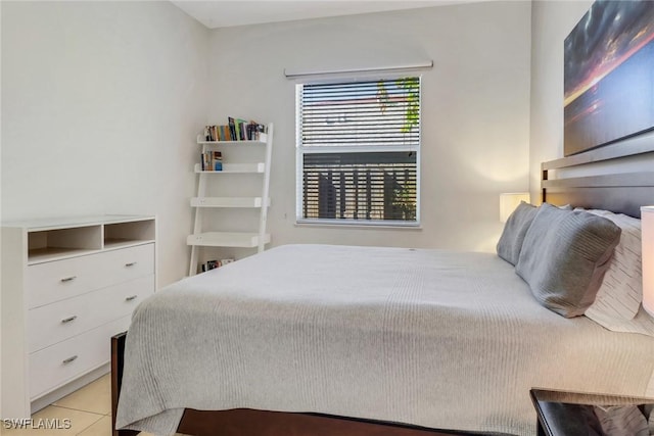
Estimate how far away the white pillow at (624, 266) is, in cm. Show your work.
Edges: (613, 212), (612, 330)
Real size ≈ 35.6 cm
Size in pixels = √((613 - 612)² + (330 - 212)²) = 118 px
Focal length ≈ 410 px
Distance from the camera = focal length · real size / size in pixels = 410 · 35.6 / 118 = 123.7 cm
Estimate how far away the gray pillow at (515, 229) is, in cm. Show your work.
Edges: (527, 203), (504, 260)
Real size ≈ 34.6 cm
Size in pixels = √((527 - 504)² + (260 - 203)²) = 61 px
Distance from the camera = focal length · real size / size in pixels = 410 · 34.6 / 61 = 232.6 cm
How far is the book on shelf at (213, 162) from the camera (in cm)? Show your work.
Edges: (200, 161), (222, 161)
Real size ≈ 20.5 cm
Size in pixels = 222 - 200 = 22 px
Distance from the camera = focal length · real size / size in pixels = 410 · 20.5 / 22 = 382.0 cm
